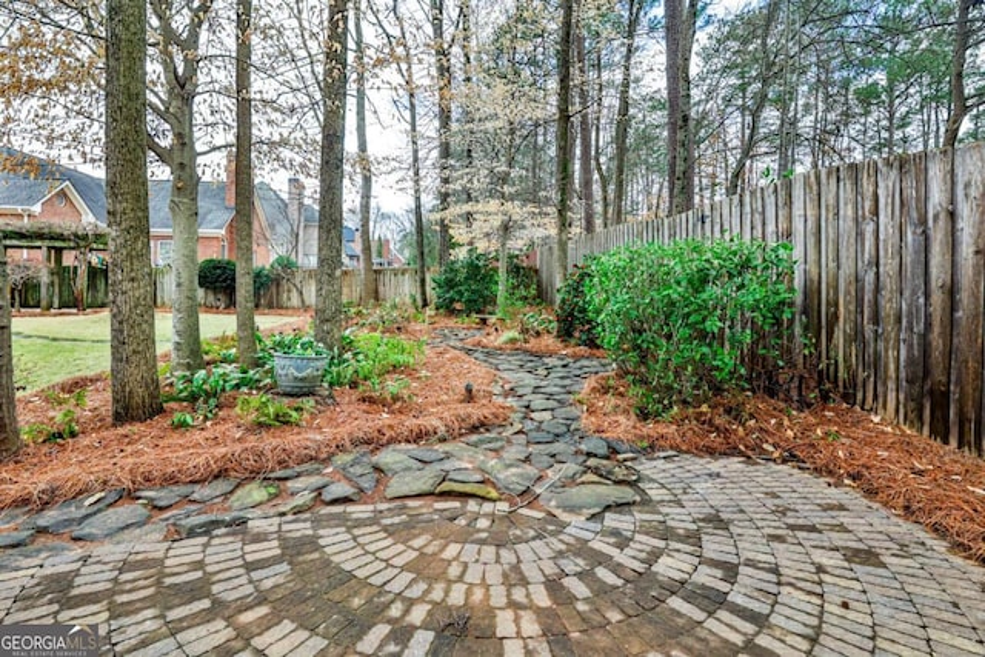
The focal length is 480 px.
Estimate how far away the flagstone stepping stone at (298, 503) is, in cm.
231.4
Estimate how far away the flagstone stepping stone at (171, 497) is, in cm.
242.4
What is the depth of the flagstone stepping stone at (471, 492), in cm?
244.8
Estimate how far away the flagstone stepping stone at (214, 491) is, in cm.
248.8
